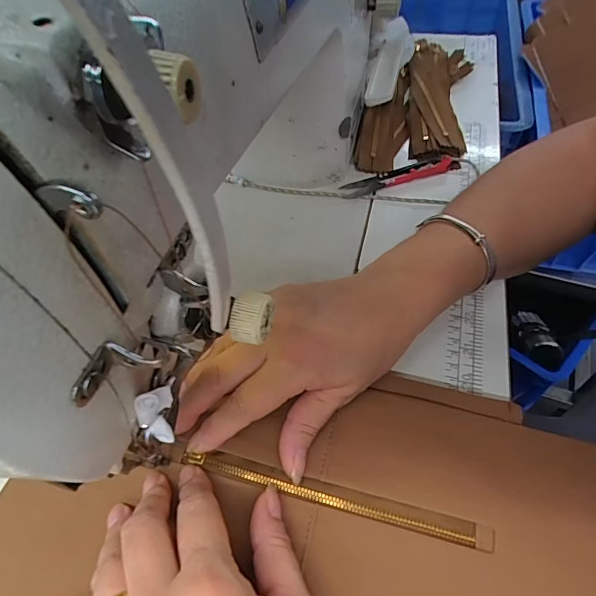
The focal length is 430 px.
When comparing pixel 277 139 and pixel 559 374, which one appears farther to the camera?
pixel 559 374

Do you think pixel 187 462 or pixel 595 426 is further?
pixel 595 426

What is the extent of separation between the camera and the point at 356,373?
236 millimetres

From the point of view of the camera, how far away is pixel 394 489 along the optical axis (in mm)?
234

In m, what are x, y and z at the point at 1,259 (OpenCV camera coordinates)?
(-0.062, -0.008, 0.089)

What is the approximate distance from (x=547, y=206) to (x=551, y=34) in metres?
0.476

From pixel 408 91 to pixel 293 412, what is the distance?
0.411 metres

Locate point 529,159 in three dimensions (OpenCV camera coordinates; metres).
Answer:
(0.171, -0.103, 0.316)

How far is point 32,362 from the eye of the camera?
9.8cm

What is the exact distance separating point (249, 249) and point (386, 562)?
0.782ft

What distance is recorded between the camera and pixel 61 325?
10.4 centimetres

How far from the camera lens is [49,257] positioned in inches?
3.87

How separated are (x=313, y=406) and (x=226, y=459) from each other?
61 mm

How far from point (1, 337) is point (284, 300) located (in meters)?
0.168

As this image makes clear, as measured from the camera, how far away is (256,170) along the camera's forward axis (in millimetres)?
391

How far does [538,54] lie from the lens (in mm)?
607

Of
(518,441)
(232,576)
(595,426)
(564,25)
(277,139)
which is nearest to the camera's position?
(232,576)

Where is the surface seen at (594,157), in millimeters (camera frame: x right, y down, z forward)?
(208, -98, 298)

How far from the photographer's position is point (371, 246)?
35.4 centimetres

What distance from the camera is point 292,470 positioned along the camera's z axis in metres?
0.237

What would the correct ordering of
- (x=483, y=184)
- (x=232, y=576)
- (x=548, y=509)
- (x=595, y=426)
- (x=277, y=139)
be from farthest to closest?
1. (x=595, y=426)
2. (x=277, y=139)
3. (x=483, y=184)
4. (x=548, y=509)
5. (x=232, y=576)

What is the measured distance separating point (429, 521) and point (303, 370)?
0.105 meters

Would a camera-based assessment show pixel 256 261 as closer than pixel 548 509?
No
